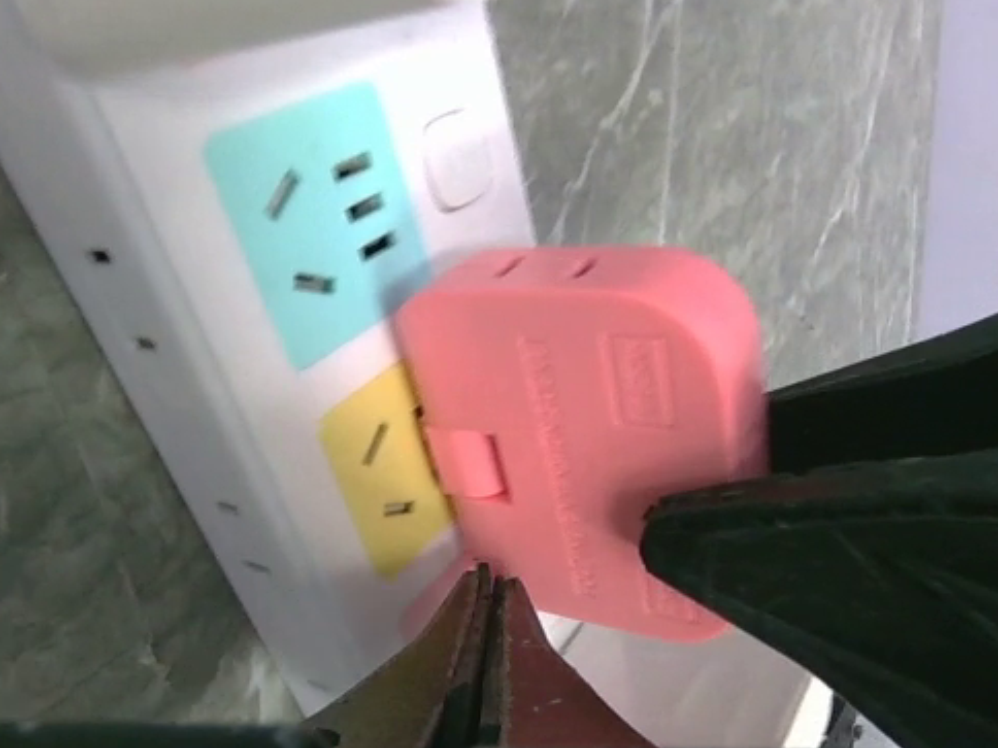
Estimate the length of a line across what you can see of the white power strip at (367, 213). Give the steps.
Physical size ≈ 8.0 cm
Opposite edges: (108, 355), (510, 136)
Apparent size = √((510 - 108)² + (355 - 136)²) = 458 px
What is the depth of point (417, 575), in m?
0.147
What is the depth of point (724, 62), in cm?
28.1
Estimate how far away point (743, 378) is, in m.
0.109
